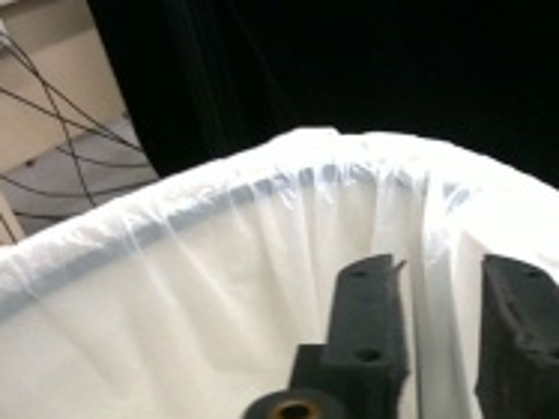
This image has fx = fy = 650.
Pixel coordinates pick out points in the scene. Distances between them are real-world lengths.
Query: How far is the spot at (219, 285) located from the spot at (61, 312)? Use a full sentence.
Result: The real-world distance between the spot at (219, 285) and the spot at (61, 312) is approximately 2.2 inches.
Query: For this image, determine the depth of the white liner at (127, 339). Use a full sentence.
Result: The camera sees the white liner at (127, 339) at a depth of 9.9 inches.
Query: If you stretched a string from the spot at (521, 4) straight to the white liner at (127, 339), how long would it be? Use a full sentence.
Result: The spot at (521, 4) and the white liner at (127, 339) are 38.4 inches apart.
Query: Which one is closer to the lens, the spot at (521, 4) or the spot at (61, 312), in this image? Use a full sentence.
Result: Of the spot at (61, 312) and the spot at (521, 4), the one nearer the lens is the spot at (61, 312).
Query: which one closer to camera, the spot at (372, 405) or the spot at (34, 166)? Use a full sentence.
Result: Between the spot at (372, 405) and the spot at (34, 166), the one that comes first in depth is the spot at (372, 405).
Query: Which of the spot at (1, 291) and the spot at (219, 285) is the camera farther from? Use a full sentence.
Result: Given the spot at (1, 291) and the spot at (219, 285), the farther one from the lens is the spot at (219, 285).
